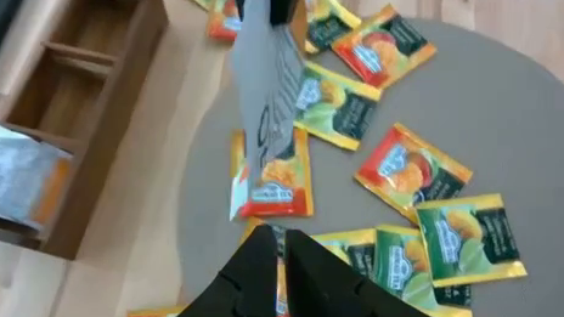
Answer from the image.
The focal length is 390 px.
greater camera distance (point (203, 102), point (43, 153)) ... point (203, 102)
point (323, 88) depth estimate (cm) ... 36.1
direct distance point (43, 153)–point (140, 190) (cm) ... 7.9
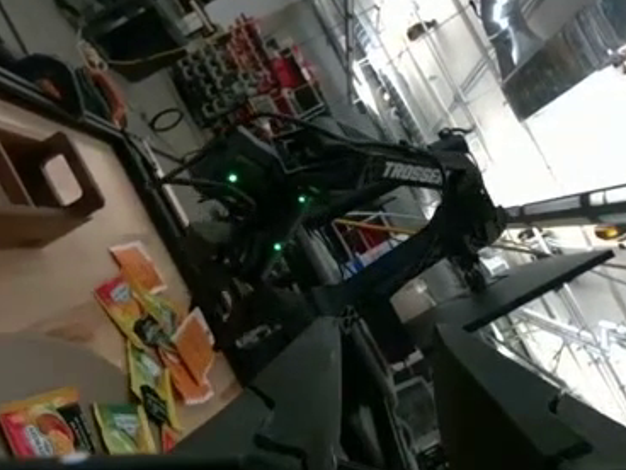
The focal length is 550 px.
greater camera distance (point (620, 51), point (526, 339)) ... point (526, 339)
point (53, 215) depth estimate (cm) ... 37.0
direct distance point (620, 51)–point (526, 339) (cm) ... 220.0
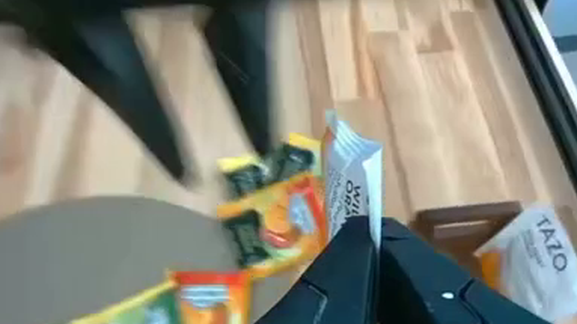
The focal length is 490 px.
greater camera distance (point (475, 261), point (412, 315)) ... point (475, 261)
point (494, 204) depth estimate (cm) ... 31.0
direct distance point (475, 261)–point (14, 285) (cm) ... 33.8
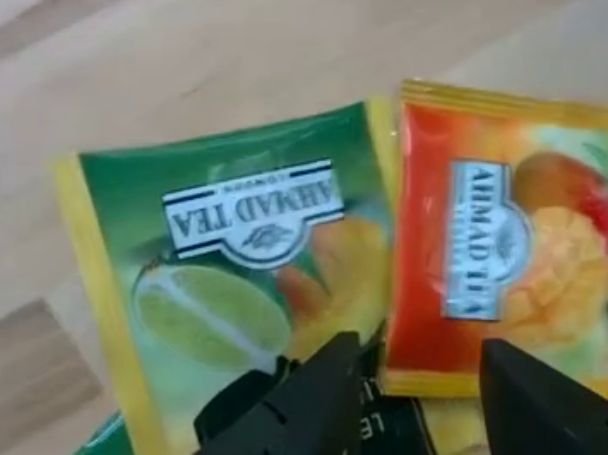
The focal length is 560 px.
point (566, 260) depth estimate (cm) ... 11.1
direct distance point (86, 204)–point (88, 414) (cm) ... 4.1
